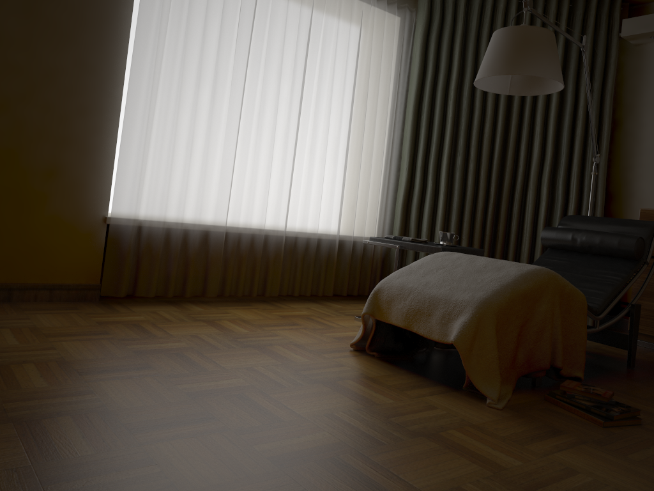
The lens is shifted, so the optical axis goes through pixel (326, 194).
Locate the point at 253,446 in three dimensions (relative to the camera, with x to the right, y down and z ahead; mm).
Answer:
(-200, 681, 1526)

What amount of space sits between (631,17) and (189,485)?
179 inches

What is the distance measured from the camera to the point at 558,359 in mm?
2425

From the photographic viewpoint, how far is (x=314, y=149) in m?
3.92

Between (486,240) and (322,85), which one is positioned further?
(486,240)

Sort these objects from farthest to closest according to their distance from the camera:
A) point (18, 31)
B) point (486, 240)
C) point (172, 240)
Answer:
point (486, 240)
point (172, 240)
point (18, 31)

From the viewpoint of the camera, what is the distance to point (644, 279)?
3684 mm

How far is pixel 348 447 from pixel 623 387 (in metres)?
1.65

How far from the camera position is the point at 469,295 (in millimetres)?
2283

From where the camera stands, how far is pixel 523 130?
4.31m

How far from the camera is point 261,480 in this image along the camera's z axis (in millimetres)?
1346

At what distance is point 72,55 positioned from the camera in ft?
9.94

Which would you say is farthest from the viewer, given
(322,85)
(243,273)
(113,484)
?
(322,85)

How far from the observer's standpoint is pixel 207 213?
11.5 ft

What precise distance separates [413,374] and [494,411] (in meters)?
0.43

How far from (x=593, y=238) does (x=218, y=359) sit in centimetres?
219

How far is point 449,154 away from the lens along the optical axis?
429 centimetres

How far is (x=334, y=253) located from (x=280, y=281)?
0.46 meters

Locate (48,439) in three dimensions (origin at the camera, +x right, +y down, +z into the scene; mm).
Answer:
(-708, 621, 1433)

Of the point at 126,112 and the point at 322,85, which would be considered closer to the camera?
the point at 126,112

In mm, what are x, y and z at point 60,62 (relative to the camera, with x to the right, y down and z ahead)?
(-1413, -699, 2997)

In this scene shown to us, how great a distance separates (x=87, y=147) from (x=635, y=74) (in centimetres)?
391

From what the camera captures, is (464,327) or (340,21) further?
(340,21)
